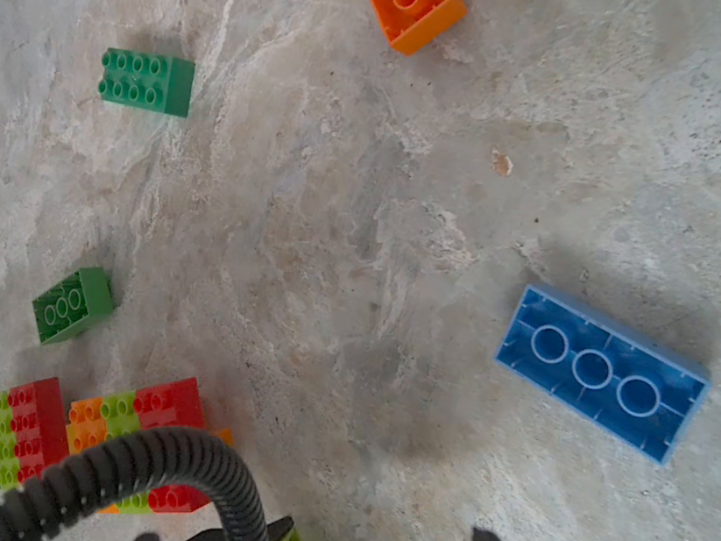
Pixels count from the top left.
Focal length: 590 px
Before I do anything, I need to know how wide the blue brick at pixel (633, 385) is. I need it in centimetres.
Roughly 3.3 cm.
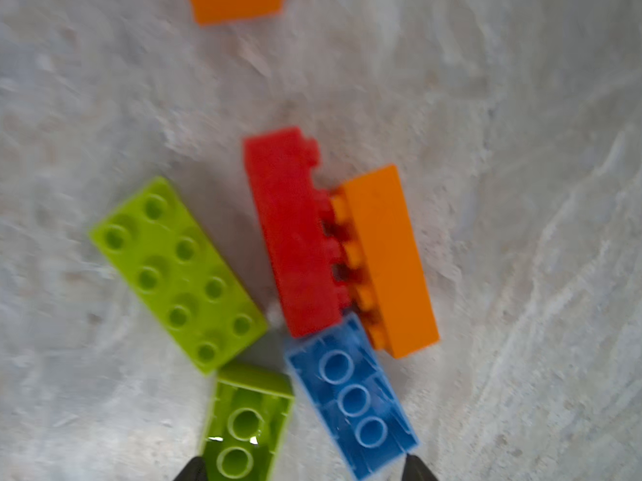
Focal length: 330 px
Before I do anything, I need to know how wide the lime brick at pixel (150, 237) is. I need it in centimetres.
Roughly 3.1 cm.
